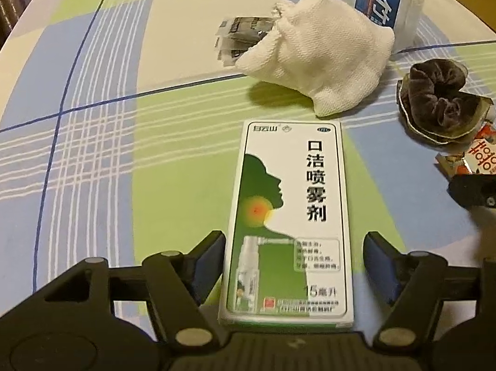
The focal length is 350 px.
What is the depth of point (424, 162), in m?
0.22
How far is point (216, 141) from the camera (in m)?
0.23
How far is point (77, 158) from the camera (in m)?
0.22
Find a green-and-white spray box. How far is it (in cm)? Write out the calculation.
Position in the image: (289, 221)
Endpoints: (229, 222), (348, 226)
Apparent size = sqrt((348 - 229)^2 + (226 - 222)^2) = 119 px
Actual size ≈ 5.4 cm
Distance = focal length * actual size / apparent size = 350 * 5.4 / 119 = 15.9 cm
